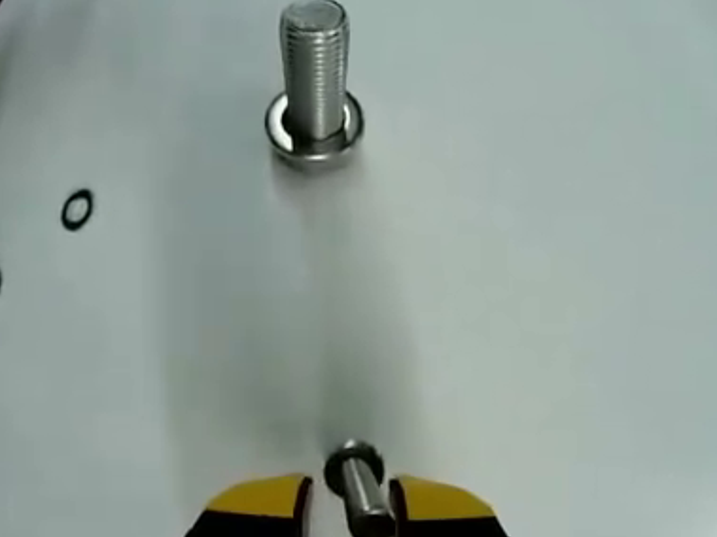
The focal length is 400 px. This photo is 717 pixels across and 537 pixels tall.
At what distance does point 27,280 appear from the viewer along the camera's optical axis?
0.130 m

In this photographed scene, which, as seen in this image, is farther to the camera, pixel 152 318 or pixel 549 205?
pixel 549 205

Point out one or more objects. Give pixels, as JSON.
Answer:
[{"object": "small bolt", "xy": [358, 496]}]

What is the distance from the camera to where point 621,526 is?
0.394 feet

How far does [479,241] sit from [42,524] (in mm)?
216

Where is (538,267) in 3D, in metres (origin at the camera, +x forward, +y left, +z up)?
(0.147, -0.071, 0.001)

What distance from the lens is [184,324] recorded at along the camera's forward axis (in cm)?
13.1

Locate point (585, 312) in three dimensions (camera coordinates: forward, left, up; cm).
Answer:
(14.4, -9.2, -1.6)

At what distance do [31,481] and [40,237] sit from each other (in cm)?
10.6

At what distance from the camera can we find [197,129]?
15.3 cm

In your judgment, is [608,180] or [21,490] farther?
[608,180]

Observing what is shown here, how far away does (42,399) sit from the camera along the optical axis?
117 millimetres

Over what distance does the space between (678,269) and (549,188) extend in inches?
3.35

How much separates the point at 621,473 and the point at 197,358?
0.581 feet

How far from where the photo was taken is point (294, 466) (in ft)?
0.397

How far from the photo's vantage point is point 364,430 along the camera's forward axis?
126 millimetres

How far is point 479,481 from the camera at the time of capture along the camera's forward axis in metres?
0.124
